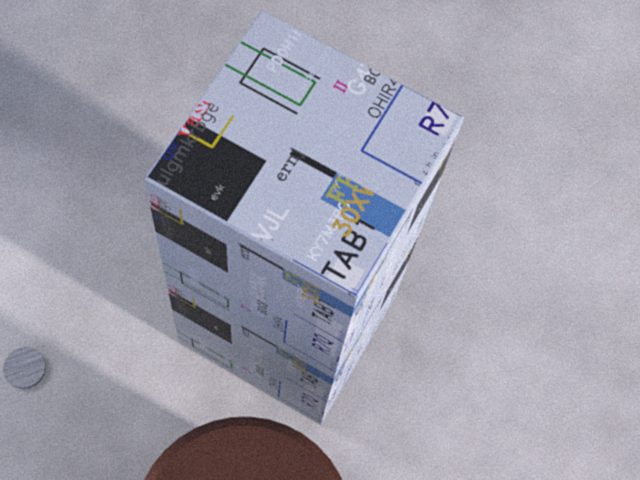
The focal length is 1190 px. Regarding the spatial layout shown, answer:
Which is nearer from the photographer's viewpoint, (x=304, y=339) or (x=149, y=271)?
(x=304, y=339)

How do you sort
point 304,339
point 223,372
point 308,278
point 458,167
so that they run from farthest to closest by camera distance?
point 458,167
point 223,372
point 304,339
point 308,278

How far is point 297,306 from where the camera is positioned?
1.252 feet

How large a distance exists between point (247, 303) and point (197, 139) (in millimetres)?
75

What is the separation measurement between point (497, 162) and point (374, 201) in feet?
0.737

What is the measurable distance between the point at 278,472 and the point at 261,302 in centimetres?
5.8

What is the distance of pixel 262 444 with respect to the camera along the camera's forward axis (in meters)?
0.403

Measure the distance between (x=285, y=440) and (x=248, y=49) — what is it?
0.133 m

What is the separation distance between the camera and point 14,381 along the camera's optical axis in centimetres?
51.4

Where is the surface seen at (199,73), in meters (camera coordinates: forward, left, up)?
(0.573, 0.058, 0.080)

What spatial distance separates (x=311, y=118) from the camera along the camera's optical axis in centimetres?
36.2

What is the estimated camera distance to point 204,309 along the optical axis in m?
0.450

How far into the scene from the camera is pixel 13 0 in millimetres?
581

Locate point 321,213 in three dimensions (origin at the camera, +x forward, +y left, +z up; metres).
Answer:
(0.351, 0.000, 0.008)

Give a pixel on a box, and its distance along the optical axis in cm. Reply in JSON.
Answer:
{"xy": [294, 210], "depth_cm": 35.1}

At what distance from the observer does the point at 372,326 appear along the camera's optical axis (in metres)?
0.493

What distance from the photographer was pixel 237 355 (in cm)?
48.6

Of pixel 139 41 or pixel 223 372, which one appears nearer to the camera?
pixel 223 372
